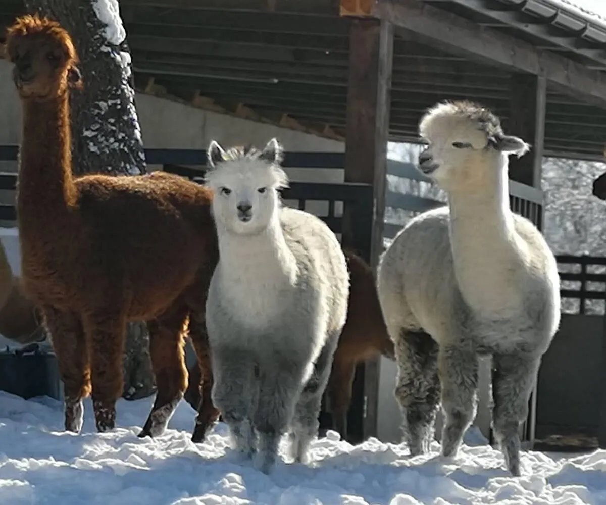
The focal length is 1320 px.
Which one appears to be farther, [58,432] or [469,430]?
[469,430]

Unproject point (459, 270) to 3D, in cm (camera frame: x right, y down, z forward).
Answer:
(76, 9, 637)

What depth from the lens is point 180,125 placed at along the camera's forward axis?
1549 centimetres

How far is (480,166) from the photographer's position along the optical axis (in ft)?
20.6

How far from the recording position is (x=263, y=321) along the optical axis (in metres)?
5.99

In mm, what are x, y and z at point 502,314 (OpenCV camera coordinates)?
(951, 295, 6266)

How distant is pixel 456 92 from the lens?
14836 millimetres

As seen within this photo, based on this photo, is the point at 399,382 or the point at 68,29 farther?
the point at 68,29

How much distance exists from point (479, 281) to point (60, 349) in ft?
7.50

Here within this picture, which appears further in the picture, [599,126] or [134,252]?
[599,126]

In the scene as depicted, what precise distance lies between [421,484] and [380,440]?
16.3 feet

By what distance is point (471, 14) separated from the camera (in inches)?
428

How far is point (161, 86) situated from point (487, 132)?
9259mm

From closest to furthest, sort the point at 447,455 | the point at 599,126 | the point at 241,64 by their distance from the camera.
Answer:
1. the point at 447,455
2. the point at 241,64
3. the point at 599,126

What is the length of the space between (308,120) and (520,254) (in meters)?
11.9

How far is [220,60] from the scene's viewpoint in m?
13.6

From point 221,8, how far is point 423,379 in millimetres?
4628

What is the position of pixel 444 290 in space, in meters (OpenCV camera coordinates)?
(0.70, 0.19, 6.53)

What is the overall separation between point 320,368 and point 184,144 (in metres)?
8.99

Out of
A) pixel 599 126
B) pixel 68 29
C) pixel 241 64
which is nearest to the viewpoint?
pixel 68 29

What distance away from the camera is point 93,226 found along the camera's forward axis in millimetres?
6898

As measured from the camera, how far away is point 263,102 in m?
16.5

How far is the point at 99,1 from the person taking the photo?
902 centimetres
